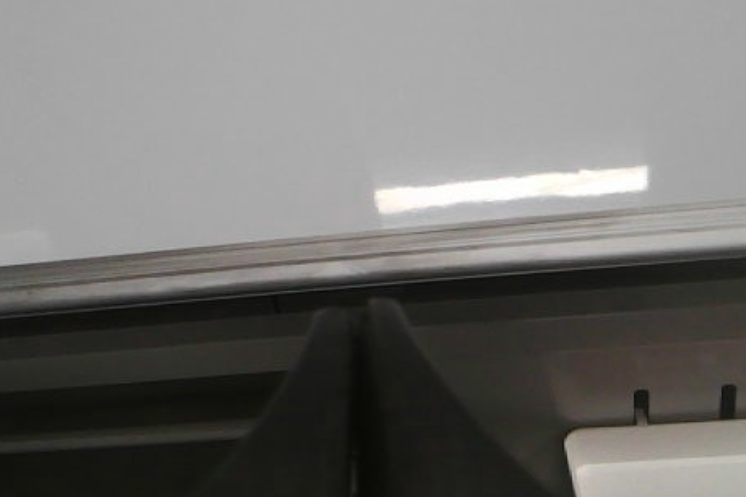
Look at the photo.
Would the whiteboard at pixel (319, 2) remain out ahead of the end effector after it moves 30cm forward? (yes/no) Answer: No
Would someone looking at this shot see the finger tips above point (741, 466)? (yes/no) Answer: Yes
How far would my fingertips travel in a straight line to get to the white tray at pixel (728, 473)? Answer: 12.8in
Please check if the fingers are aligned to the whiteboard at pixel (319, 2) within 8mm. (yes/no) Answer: No
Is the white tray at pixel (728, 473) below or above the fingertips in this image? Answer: Below
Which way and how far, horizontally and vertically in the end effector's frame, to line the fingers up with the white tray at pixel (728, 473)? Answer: Right 6.8in and down 7.8in
